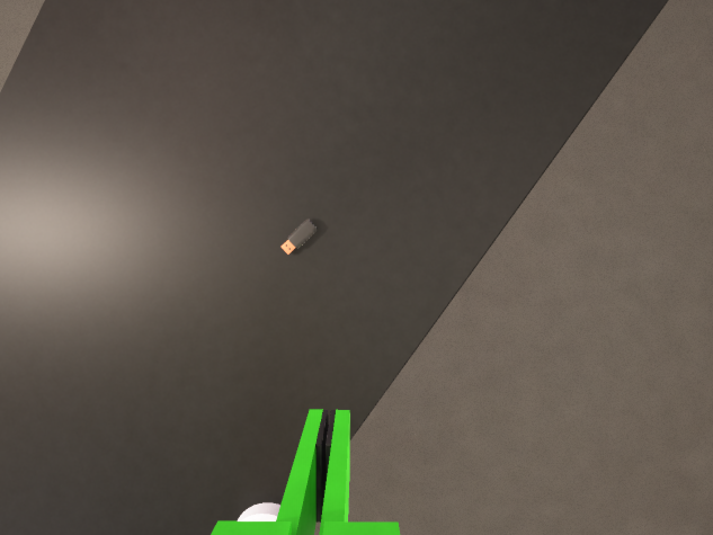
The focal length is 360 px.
Q1. Guess how far the surface at x=17, y=347 is from the lens. Answer in cm. Format: JSON
A1. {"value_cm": 43.3}

Q2. Guess how far the plug seen at x=300, y=235 is from the lens. Answer in cm. Format: JSON
A2. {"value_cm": 38.6}

Q3. Guess how far the surface at x=210, y=284 is from the lens. Answer in cm. Format: JSON
A3. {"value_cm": 40.8}

Q4. Guess how far the surface at x=680, y=115 is from the lens. Answer in cm. Format: JSON
A4. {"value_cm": 98.6}

Q5. Guess how far the surface at x=270, y=275 is from the lens. Answer in cm. Format: JSON
A5. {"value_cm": 40.2}

